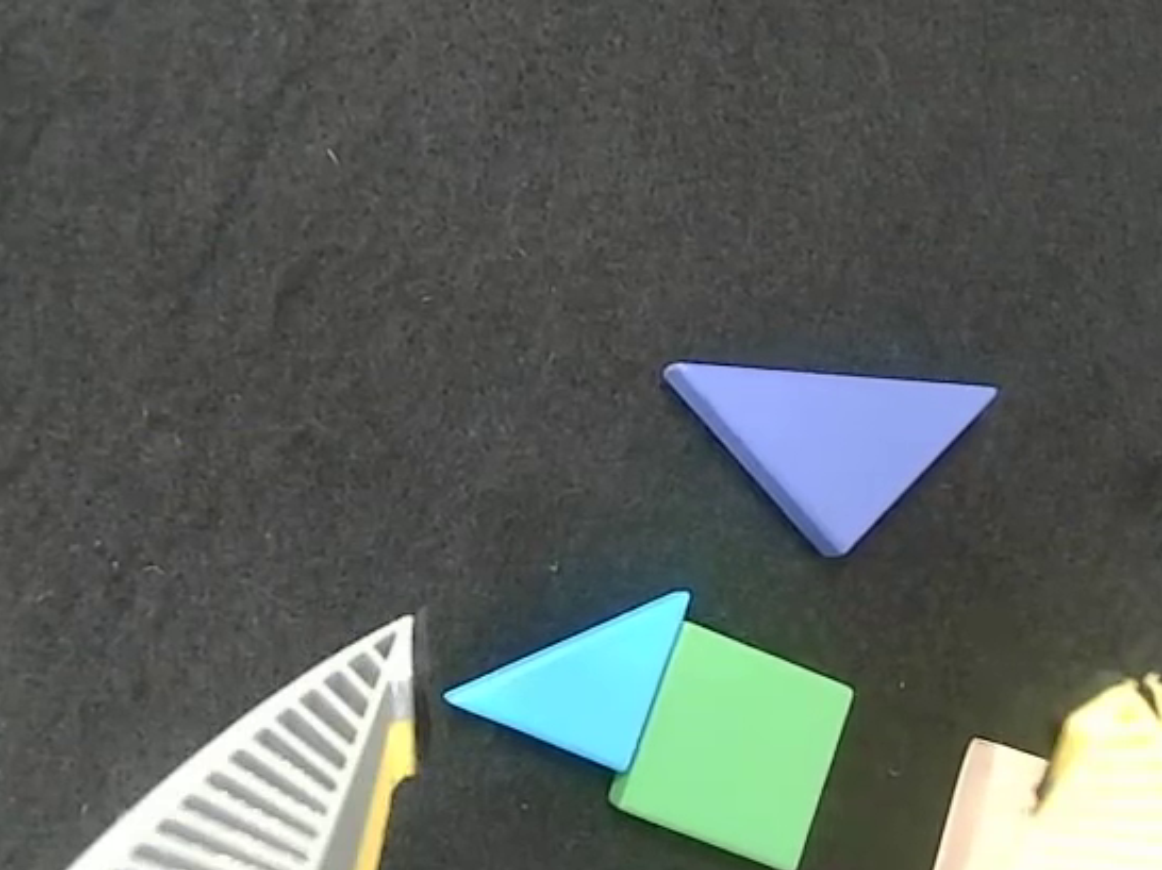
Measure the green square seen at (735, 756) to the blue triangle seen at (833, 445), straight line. It comes to 5.9 cm.
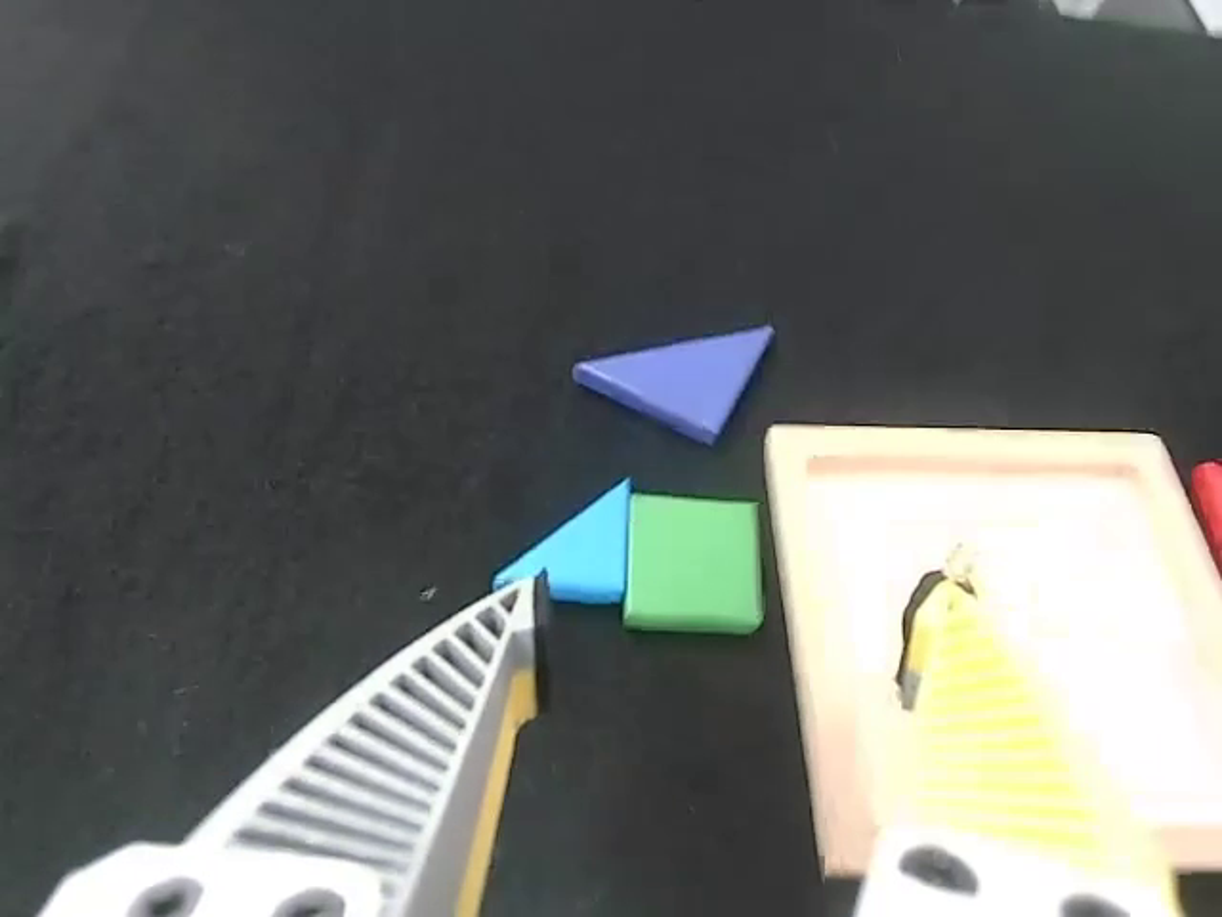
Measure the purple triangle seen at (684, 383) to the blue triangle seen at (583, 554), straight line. It comes to 6.4 cm.
